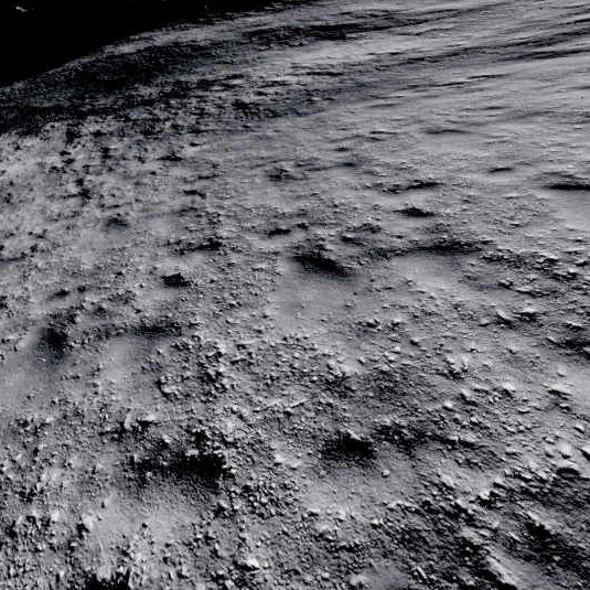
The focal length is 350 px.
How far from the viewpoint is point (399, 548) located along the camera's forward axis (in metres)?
2.48

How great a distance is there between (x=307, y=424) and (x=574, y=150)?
6.86m

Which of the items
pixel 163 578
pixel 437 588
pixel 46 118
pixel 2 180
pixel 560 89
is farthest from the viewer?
pixel 46 118

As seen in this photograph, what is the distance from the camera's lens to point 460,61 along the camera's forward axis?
14.7 metres

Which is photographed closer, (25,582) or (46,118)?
(25,582)

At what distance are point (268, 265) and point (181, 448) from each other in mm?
2944

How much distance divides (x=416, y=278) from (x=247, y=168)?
21.9ft

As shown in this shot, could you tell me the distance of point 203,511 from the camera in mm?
2926

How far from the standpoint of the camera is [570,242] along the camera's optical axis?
176 inches

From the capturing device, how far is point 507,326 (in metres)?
3.67

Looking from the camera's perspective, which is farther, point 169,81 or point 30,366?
point 169,81

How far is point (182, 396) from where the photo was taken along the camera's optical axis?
12.7 ft

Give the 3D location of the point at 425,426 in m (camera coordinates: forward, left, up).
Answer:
(3.07, -1.09, -1.09)

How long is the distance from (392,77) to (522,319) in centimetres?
1490

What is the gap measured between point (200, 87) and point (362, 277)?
2292cm

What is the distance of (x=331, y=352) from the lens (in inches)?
154

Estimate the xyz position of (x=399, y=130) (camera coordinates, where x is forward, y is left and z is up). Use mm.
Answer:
(9280, -2789, 4414)

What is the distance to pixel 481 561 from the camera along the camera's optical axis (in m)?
2.35

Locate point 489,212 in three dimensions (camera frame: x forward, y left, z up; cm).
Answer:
(536, -292, 126)

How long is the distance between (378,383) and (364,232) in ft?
9.51

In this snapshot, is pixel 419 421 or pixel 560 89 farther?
pixel 560 89

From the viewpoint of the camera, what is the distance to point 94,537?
2.95 meters

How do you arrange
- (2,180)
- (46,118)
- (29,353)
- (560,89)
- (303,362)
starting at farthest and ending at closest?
1. (46,118)
2. (2,180)
3. (560,89)
4. (29,353)
5. (303,362)
